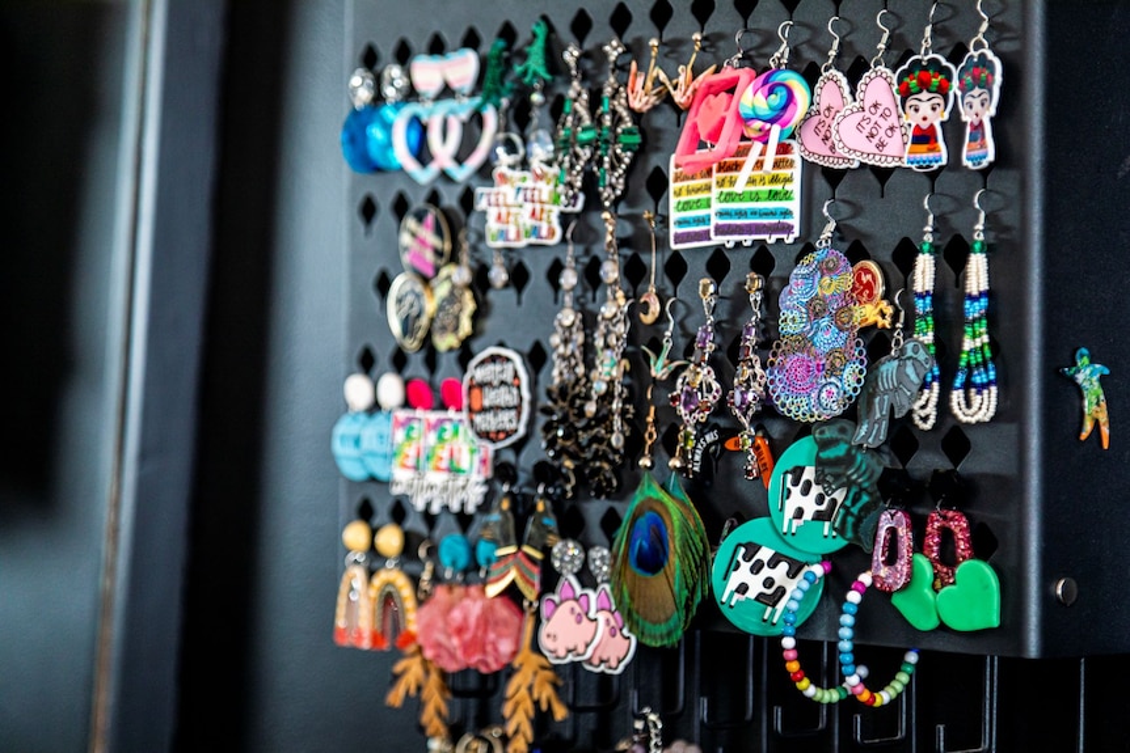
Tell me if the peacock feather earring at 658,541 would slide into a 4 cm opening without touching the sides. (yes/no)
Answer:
Yes
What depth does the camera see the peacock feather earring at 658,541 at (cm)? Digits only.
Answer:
62.4
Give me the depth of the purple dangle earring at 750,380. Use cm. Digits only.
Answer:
60.8
